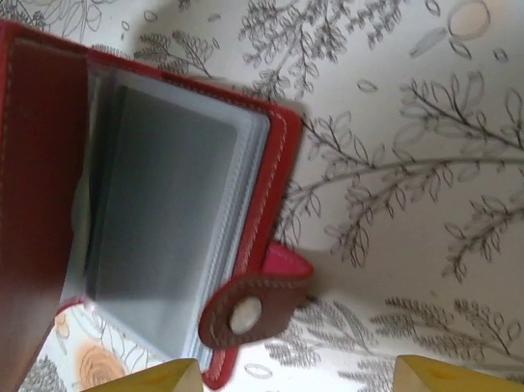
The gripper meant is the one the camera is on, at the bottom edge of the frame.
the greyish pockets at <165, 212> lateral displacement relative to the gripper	Left 4.4 cm.
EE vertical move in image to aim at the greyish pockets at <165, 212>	Up.
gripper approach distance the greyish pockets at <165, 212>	4.8 cm.
